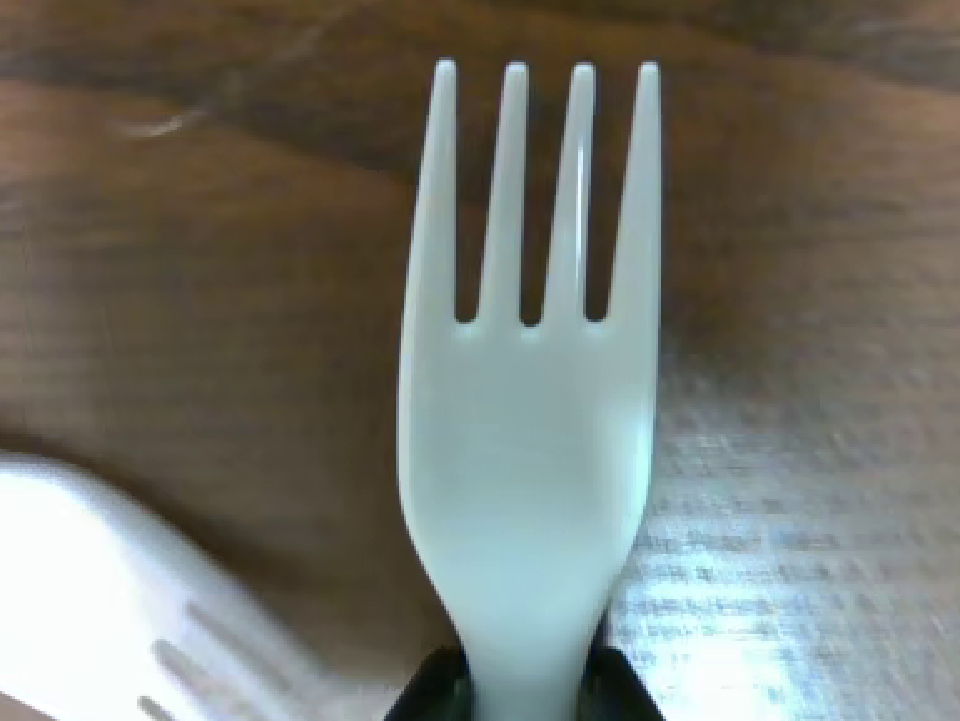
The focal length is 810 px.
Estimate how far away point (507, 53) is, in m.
0.076
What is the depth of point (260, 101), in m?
0.078
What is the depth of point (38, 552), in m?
0.094
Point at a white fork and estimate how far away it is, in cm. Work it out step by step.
Pixel: (527, 415)
Edge pixels: (398, 450), (650, 461)
Span in the image = sqrt((650 - 398)^2 + (461 - 450)^2) = 252 px
True span: about 2.7 cm
Depth = focal length * true span / span in the image = 810 * 2.7 / 252 = 8.7 cm
